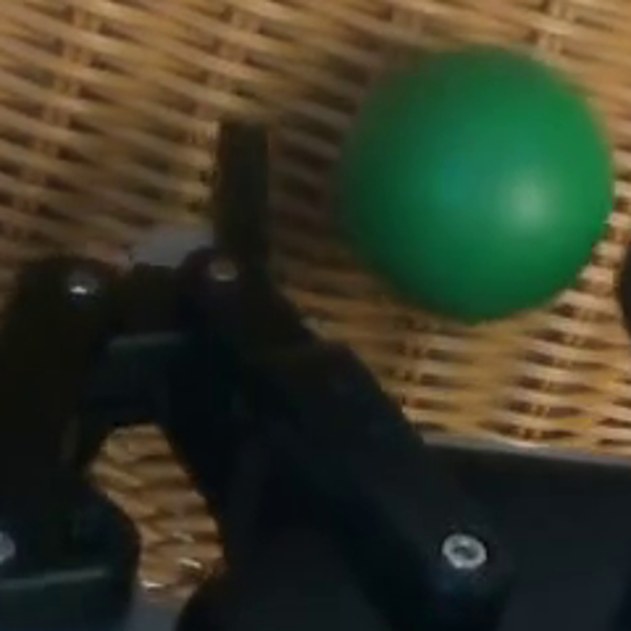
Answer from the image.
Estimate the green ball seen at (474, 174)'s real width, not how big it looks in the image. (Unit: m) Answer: I'd say 0.038 meters.
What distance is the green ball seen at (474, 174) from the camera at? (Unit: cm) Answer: Estimated at 22.0 centimeters.
